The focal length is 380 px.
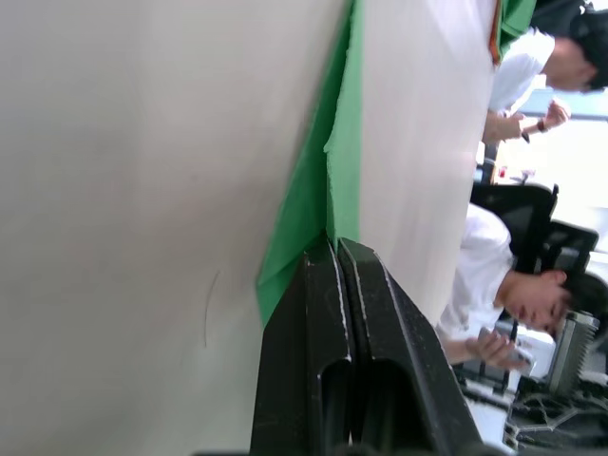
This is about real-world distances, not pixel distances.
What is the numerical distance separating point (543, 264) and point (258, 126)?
1155 mm

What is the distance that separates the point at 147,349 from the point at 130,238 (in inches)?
1.00

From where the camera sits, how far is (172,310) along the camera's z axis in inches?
3.35

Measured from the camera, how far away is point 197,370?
0.310 ft

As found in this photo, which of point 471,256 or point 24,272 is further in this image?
point 471,256

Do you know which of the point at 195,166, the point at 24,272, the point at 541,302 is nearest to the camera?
the point at 24,272

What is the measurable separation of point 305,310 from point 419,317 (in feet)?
0.068

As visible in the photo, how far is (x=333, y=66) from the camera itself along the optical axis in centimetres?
11.9

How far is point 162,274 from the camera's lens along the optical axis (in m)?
0.081

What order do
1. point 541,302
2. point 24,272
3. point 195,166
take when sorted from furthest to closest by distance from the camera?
point 541,302 > point 195,166 > point 24,272

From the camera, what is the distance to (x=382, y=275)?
72 mm

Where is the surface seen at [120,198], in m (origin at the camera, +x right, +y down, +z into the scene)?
(-0.035, -0.005, 0.070)

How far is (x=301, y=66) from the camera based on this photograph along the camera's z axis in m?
0.108

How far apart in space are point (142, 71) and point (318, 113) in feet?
0.189

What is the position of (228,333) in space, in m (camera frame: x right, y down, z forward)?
(-0.021, 0.029, 0.102)

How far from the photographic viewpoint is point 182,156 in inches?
3.18

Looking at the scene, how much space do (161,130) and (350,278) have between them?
0.048m

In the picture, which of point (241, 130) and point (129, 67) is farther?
point (241, 130)

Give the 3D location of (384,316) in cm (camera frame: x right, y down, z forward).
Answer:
(1.4, 1.5, 6.4)

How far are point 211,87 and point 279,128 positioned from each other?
0.025m

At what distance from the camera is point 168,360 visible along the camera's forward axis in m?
0.086

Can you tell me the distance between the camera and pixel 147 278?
78 millimetres
